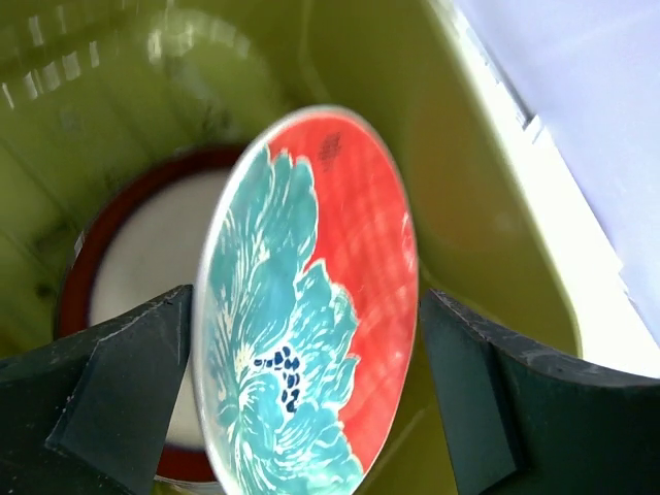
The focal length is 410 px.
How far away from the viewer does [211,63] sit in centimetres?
28.2

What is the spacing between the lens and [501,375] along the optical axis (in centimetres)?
8.2

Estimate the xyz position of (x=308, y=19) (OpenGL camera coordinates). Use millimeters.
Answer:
(-8, 145, -250)

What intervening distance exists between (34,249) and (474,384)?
0.802 feet

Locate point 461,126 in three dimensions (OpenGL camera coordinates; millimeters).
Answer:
(80, 72, -232)

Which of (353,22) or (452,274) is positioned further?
(452,274)

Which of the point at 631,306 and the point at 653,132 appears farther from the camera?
the point at 631,306

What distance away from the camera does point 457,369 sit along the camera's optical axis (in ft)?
0.359

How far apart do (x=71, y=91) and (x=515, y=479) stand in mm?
283

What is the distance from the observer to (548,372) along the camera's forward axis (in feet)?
0.231

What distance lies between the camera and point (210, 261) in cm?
13.4

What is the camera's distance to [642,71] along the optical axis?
43.0 centimetres

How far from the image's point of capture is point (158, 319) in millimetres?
116

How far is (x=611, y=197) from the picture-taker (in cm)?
58.7

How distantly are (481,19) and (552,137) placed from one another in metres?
0.199

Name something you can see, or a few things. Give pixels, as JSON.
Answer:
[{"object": "round red-and-teal flowered plate", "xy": [310, 310]}]

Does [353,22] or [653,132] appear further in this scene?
[653,132]

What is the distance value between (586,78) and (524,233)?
1.128 feet
